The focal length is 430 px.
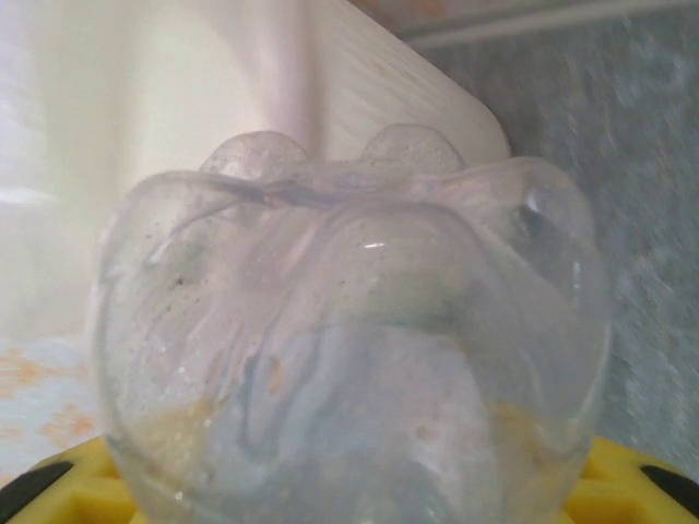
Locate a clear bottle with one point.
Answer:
[350, 349]

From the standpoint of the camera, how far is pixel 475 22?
386 mm

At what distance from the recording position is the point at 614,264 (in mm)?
270

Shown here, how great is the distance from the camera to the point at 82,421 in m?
0.517

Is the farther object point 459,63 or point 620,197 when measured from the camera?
point 459,63

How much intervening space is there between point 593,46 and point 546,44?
0.038 metres

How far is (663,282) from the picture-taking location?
24.8cm

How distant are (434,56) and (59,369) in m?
0.537

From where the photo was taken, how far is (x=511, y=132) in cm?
33.9

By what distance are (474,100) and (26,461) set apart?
61.6 cm

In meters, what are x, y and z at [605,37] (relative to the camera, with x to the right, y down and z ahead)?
(0.173, -0.152, 0.291)

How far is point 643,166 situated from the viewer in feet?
0.864

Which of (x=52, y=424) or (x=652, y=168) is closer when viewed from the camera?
(x=652, y=168)

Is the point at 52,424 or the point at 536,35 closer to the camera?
the point at 536,35

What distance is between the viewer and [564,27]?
31.6 cm

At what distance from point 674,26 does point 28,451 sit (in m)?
0.719

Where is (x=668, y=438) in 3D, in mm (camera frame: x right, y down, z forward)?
(177, 101, 237)

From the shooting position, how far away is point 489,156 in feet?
1.025
